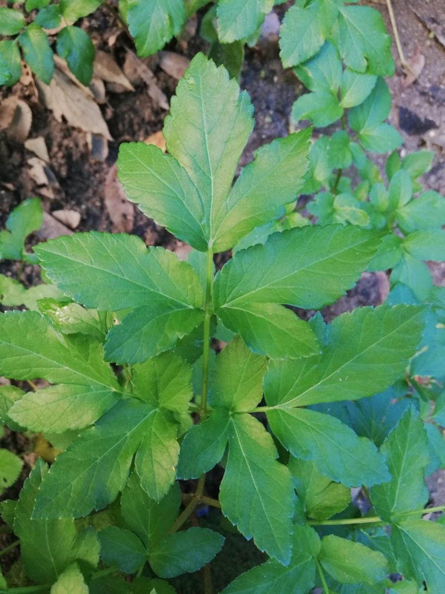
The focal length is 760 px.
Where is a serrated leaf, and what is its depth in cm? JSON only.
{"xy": [350, 358], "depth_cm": 28.7}
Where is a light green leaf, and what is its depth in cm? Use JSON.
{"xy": [214, 141], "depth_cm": 27.8}
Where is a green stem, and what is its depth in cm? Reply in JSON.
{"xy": [207, 332], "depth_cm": 29.3}
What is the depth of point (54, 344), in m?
0.286
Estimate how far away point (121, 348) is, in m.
0.264
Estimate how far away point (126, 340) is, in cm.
26.5
